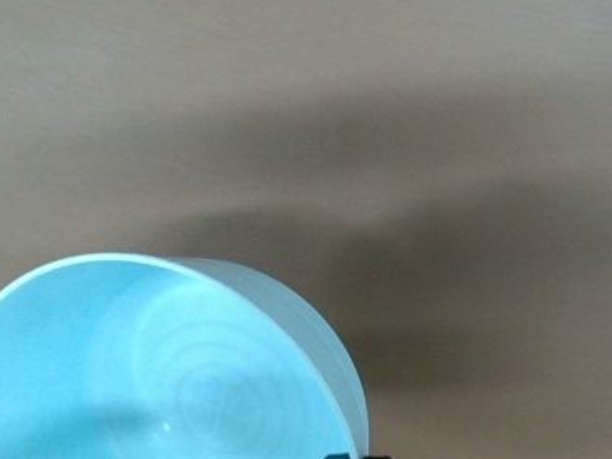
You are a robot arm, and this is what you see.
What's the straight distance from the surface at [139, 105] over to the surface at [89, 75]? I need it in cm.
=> Approximately 2.3 cm
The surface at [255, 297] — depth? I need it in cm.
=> Approximately 15.4 cm
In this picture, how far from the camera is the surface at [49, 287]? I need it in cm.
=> Approximately 17.9 cm
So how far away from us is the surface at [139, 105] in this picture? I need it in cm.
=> Approximately 26.6 cm
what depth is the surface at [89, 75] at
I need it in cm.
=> Approximately 26.9 cm
